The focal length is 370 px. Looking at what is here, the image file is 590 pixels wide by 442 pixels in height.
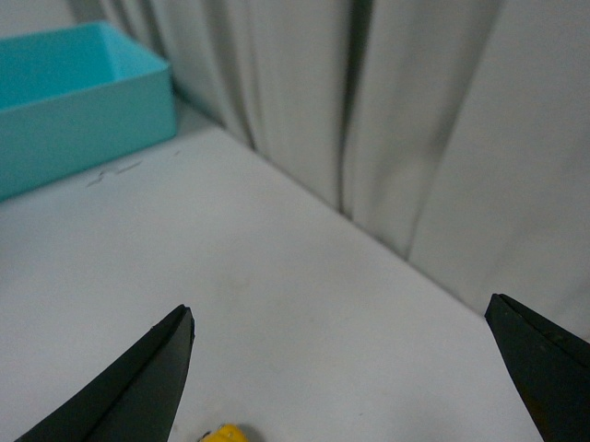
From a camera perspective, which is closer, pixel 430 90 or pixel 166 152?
pixel 430 90

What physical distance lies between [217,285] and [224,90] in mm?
249

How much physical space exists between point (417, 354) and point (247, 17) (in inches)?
14.46

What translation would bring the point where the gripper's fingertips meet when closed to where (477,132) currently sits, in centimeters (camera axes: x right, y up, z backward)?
(10.8, 8.2, -13.2)

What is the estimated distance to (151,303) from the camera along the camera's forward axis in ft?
1.208

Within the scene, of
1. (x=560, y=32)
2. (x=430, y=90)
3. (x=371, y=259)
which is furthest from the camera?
(x=371, y=259)

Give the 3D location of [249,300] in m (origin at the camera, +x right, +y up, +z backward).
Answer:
(-0.046, -0.076, -0.371)

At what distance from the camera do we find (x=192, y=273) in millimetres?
396

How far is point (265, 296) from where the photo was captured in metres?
0.373

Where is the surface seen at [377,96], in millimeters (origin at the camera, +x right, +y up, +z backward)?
(63, 100, -282)

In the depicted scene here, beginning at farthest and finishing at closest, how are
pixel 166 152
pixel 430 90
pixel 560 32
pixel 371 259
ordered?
pixel 166 152 → pixel 371 259 → pixel 430 90 → pixel 560 32

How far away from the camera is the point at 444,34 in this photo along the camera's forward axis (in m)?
0.226

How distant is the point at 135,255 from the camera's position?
41.5cm

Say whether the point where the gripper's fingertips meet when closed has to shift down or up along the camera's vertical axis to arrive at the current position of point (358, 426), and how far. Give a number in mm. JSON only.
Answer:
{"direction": "down", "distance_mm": 135}

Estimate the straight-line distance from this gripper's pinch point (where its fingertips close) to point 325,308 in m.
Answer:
0.271

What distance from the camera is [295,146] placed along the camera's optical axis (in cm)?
40.2

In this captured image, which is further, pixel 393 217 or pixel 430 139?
pixel 393 217

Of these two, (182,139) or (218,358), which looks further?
(182,139)

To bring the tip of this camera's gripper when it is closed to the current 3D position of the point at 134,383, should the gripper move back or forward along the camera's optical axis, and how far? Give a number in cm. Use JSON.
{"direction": "back", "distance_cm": 2.6}

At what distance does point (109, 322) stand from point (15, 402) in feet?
0.293

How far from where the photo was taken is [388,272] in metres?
0.395

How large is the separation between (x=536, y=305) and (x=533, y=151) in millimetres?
130

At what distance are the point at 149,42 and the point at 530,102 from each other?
0.563m

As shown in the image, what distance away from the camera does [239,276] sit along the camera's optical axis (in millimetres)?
392

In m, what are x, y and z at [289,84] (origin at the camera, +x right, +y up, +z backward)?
(-0.005, 0.135, -0.350)

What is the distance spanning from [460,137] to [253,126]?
29.1 centimetres

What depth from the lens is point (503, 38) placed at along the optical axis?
7.59 inches
